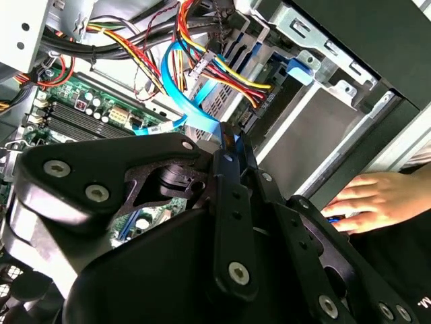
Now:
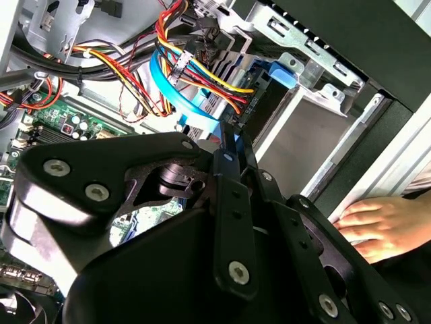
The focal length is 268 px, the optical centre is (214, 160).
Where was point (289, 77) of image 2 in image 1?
[305, 76]
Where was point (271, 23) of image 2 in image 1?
[293, 25]
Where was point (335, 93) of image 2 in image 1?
[347, 89]
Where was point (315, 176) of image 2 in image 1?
[322, 165]
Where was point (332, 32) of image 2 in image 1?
[352, 35]
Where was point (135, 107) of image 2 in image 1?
[146, 84]
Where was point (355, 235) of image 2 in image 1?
[351, 208]
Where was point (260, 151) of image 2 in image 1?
[272, 141]
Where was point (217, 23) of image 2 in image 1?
[233, 4]
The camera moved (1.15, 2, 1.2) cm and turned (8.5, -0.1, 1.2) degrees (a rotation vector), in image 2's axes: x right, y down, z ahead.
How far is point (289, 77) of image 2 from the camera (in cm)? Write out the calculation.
Same point in image 1: (305, 76)
Lens distortion: small
With the camera's turn undone = (305, 76) rotated by (-8.5, 0.1, -1.2) degrees = (301, 116)
Parallax in y = 116 - 77 = 39 px
Pixels from centre = 116 - 160 = -44 px
Depth = (focal length * move down - pixels from centre * move ahead) / parallax = (268 * 2 - (-44) * 1.2) / 39 = (536 - (-52.8)) / 39 = 588.8 / 39 = 15.1 cm
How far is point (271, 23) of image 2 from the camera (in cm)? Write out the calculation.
Same point in image 1: (293, 25)
Lens distortion: small
With the camera's turn undone = (293, 25) rotated by (-8.5, 0.1, -1.2) degrees = (286, 70)
Parallax in y = 70 - 23 = 47 px
Pixels from centre = 70 - 160 = -90 px
Depth = (focal length * move down - pixels from centre * move ahead) / parallax = (268 * 2 - (-90) * 1.2) / 47 = (536 - (-108)) / 47 = 644 / 47 = 13.7 cm
